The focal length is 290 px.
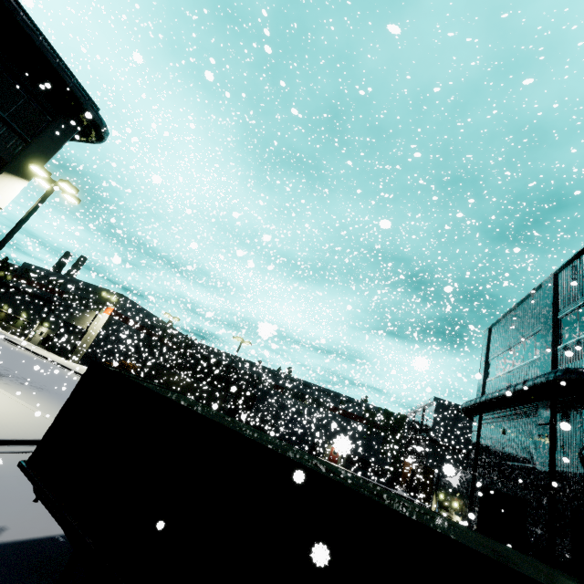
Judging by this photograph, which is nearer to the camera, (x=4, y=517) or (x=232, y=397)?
(x=4, y=517)

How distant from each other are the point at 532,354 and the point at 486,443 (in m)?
6.37

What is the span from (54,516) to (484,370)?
931 inches

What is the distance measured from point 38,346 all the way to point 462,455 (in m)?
65.0

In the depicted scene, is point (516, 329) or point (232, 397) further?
point (232, 397)

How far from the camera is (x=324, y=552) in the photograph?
190 centimetres

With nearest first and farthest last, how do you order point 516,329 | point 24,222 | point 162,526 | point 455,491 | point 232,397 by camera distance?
point 162,526 < point 24,222 < point 516,329 < point 455,491 < point 232,397

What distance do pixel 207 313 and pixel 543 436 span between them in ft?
48.2

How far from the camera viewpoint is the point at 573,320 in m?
12.9

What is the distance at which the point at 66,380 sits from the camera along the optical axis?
25.5 meters

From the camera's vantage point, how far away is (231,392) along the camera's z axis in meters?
45.6

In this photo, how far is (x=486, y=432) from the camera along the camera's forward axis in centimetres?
1819

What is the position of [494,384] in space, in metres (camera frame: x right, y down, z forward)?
(13.11, 6.01, 18.94)

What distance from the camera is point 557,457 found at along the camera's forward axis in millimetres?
11523

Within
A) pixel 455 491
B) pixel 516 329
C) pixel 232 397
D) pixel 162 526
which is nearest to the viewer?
pixel 162 526

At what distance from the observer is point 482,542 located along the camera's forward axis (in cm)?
338

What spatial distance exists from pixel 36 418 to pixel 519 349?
24.7 metres

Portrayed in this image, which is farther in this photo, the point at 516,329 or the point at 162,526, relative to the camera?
the point at 516,329

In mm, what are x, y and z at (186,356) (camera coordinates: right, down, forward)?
(-22209, 13556, 61531)

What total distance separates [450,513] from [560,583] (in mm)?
23398

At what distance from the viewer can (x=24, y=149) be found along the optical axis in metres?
13.8

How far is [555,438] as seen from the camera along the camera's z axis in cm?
1186

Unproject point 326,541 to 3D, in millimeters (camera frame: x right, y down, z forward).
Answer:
(377, 2753, 3221)
